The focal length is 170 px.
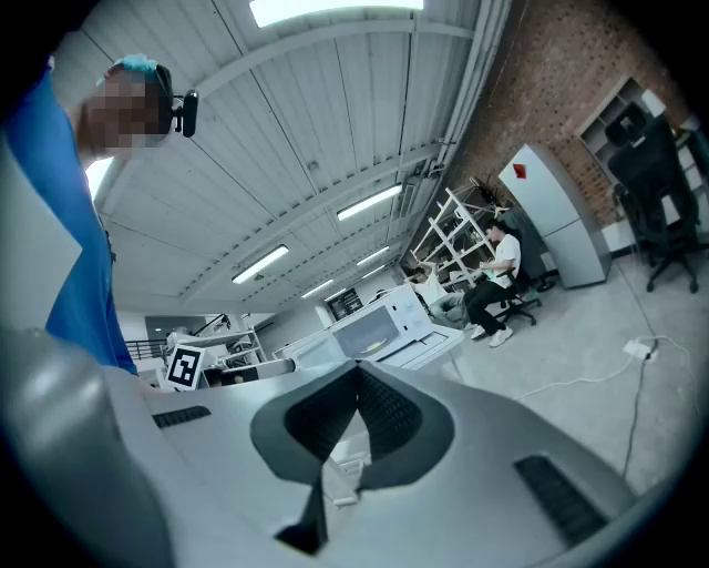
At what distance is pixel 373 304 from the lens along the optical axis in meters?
0.739

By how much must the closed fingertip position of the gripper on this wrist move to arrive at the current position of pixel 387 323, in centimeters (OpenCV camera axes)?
(15.1, 13.3, 63.4)

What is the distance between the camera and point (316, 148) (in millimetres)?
1622

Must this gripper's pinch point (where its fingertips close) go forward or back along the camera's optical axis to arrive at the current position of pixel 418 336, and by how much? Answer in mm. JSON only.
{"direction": "forward", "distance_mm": 558}

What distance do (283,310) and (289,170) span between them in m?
3.636

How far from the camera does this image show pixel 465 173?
2.221 meters

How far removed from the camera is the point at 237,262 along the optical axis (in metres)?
2.462

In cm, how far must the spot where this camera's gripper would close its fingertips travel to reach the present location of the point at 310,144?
222.6

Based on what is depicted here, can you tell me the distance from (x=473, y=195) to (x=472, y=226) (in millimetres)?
534

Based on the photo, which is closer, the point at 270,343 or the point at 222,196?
the point at 222,196

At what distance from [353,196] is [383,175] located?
64.8cm

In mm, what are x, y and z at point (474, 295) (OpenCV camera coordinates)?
(1370, 150, 1684)

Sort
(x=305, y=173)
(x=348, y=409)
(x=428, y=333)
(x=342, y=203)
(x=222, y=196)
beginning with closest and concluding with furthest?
(x=348, y=409) < (x=428, y=333) < (x=222, y=196) < (x=305, y=173) < (x=342, y=203)

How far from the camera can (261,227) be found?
236.8 cm

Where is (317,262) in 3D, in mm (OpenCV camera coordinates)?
(-970, -513, 4159)

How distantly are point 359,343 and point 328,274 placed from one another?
3.984 m

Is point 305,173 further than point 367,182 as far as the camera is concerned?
No

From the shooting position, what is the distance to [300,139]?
142.9cm

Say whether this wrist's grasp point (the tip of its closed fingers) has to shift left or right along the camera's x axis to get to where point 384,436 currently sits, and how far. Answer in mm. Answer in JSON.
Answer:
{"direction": "right", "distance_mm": 23}

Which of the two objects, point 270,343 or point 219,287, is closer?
point 219,287

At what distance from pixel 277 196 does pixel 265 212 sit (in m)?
0.309

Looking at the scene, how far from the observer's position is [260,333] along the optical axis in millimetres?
4263

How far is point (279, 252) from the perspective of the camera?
8.409 feet

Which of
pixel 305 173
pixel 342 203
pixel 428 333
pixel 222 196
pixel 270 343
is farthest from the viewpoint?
pixel 270 343

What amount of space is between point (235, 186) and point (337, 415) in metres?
2.324

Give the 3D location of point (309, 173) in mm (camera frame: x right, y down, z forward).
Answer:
(-604, -1431, 1928)

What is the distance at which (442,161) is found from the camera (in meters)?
2.299
